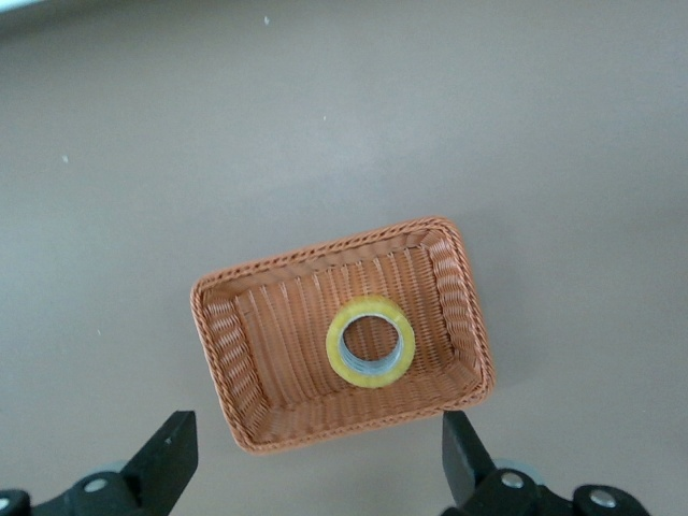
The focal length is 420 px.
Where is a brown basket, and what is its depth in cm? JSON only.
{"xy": [263, 312], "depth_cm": 57.6}
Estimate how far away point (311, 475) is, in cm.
59.3
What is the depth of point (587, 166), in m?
0.543
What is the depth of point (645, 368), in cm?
56.1
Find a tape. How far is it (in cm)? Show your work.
Pixel: (363, 373)
Edges: (370, 296), (370, 387)
Size in the image = 387 - 296 = 91 px
Actual size ≈ 11.7 cm
Distance = focal length * actual size / size in the image = 420 * 11.7 / 91 = 54.0 cm
